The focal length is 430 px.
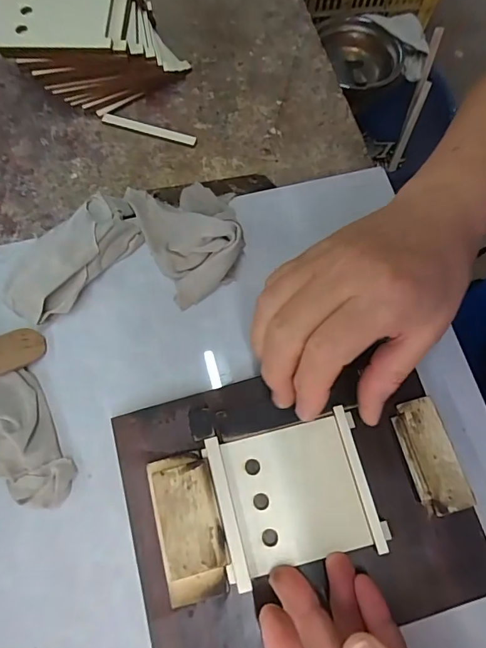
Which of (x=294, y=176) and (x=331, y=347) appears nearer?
(x=331, y=347)

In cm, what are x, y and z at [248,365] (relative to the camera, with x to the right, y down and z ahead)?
(0.4, 2.7, 28.0)

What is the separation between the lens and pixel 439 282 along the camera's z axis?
21.3 cm

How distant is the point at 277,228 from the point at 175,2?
259 millimetres

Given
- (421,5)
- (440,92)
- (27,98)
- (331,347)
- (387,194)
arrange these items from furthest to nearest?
(421,5) → (440,92) → (27,98) → (387,194) → (331,347)

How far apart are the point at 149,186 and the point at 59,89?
0.104 meters

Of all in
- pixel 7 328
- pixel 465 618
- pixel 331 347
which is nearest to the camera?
pixel 331 347

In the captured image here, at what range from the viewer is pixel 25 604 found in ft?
0.779

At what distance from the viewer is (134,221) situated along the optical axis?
0.312 metres

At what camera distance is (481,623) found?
23.5 centimetres

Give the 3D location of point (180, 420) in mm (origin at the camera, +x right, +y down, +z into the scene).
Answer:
(-38, 58, 261)

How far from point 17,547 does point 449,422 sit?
0.268 metres

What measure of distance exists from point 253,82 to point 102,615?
0.402 meters

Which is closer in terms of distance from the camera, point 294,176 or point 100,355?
point 100,355

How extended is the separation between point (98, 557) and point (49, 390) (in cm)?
10.2

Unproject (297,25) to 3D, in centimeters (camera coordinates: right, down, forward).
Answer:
(5.0, -27.3, 39.5)

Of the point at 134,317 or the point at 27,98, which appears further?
the point at 27,98

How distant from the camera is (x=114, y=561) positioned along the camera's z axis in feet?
0.807

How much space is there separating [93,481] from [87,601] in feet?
0.203

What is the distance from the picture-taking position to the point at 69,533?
0.250m

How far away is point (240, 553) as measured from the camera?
0.766 feet

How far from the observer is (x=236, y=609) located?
23.5 centimetres

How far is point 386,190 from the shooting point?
0.335m
